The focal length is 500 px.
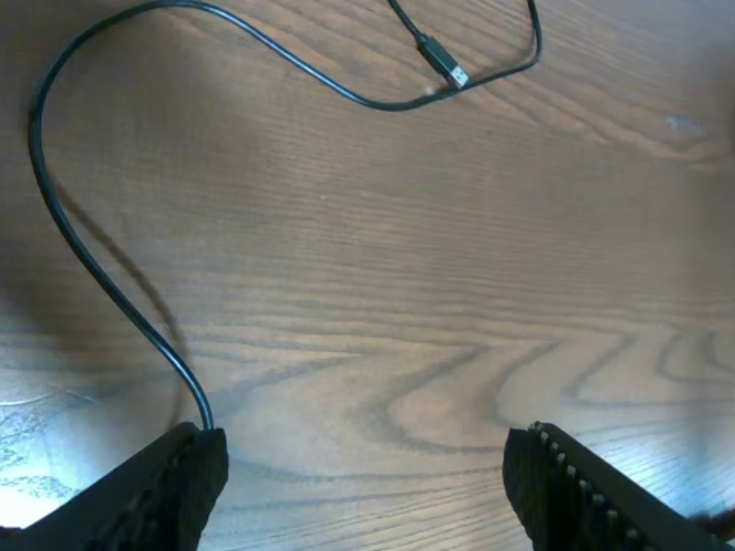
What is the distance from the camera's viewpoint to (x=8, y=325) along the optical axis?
0.722 feet

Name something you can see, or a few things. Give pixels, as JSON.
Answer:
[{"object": "cable", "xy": [71, 230]}]

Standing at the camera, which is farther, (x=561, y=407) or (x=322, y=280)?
(x=561, y=407)

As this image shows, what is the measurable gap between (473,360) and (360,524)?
135 mm

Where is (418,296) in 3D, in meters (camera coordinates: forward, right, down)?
(0.339, 0.035, 0.014)

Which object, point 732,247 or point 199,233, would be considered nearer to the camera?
point 199,233

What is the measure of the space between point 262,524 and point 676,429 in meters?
0.436

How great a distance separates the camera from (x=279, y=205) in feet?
0.950

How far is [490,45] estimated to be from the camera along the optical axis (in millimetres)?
388

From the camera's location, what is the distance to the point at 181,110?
0.264 meters

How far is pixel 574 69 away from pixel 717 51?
11.31 inches

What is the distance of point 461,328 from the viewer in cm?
35.8

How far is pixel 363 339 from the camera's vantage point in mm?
315

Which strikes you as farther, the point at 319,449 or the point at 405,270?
the point at 405,270

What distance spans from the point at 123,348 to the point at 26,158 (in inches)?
3.86

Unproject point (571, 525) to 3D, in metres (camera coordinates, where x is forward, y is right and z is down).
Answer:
(0.078, 0.032, 0.040)

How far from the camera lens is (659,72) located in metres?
0.517

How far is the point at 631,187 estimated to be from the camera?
1.575 feet
